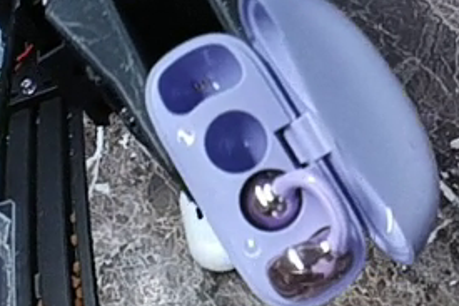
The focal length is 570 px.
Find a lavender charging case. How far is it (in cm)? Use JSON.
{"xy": [311, 107], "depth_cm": 10.0}
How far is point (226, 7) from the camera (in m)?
0.149
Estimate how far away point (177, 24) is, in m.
0.199
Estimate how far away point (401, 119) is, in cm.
10.1
